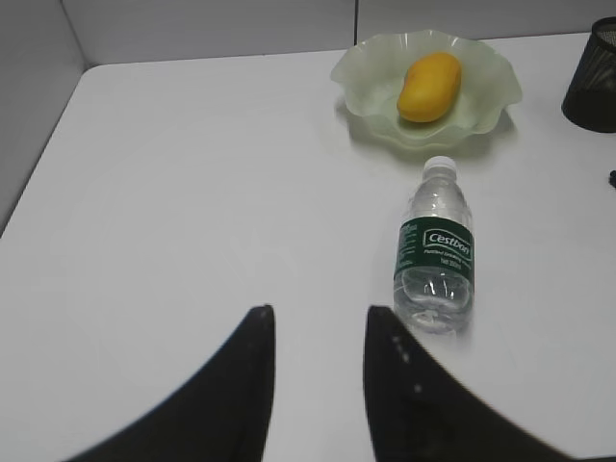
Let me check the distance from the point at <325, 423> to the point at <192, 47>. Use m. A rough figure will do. 0.56
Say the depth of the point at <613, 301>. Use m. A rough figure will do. 0.40
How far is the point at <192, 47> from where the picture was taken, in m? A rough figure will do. 0.69
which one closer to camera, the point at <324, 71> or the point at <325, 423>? point at <325, 423>
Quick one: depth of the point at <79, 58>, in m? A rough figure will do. 0.68
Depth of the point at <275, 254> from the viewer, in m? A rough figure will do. 0.45
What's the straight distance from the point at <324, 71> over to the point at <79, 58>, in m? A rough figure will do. 0.35
